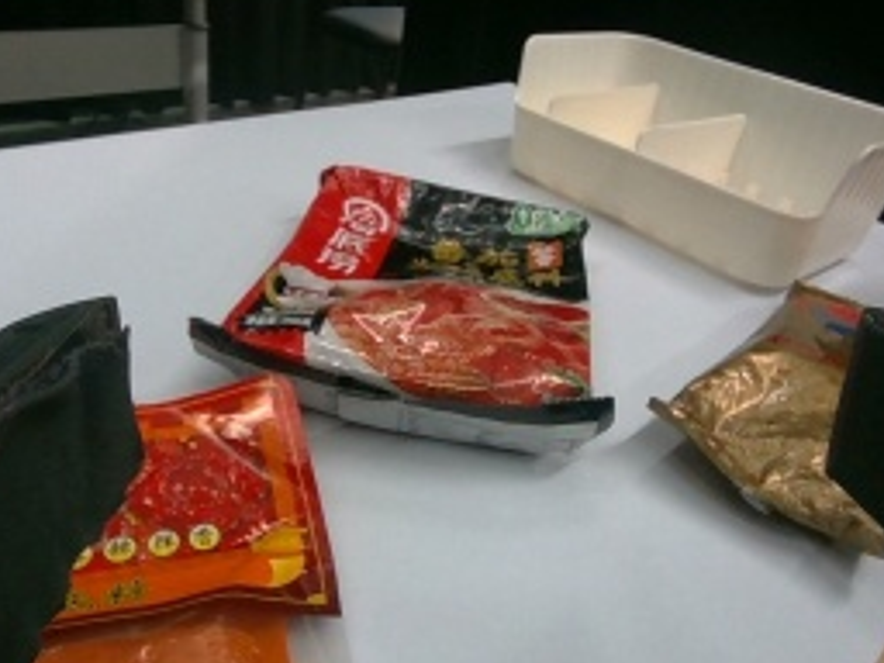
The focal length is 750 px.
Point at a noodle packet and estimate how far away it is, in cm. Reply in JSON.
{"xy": [412, 309], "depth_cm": 28.9}
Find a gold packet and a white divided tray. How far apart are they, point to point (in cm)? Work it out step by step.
Gold packet: pixel (754, 409), depth ≈ 28.2 cm
White divided tray: pixel (747, 164), depth ≈ 53.2 cm
Difference across the image ≈ 17.9 cm
Depth difference = 53.2 − 28.2 = 25.0 cm
Total distance = √(difference across the image² + depth difference²) = √(17.9² + 25.0²) = 30.7 cm
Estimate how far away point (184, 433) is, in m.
0.247
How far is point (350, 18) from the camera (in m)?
1.902
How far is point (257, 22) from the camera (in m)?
2.510
